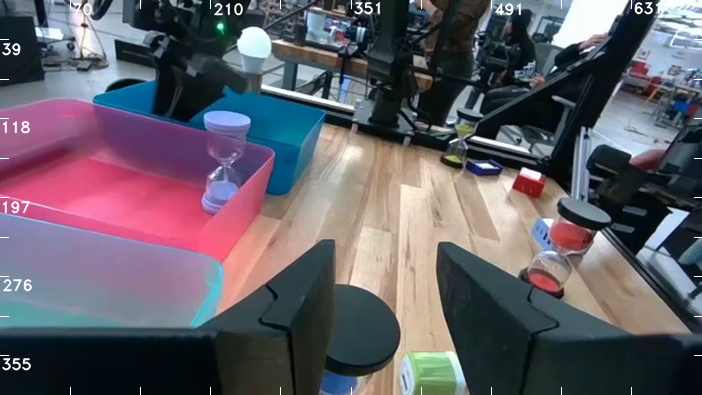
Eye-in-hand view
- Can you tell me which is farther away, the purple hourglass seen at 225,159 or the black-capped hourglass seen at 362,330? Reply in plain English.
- It would be the purple hourglass.
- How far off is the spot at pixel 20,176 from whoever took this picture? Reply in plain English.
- It's about 36.2 cm away.
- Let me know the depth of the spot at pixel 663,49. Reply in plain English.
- I'd estimate 338.9 cm.
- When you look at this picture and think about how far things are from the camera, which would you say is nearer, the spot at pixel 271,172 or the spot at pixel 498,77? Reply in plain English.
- It looks like the spot at pixel 271,172 is nearer.
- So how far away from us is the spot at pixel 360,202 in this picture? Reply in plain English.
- Close to 46.6 cm.
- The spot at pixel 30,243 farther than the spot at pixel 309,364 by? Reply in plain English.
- Looks like 15.7 cm.
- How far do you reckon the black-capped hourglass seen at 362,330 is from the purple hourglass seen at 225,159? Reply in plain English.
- About 27.1 cm.
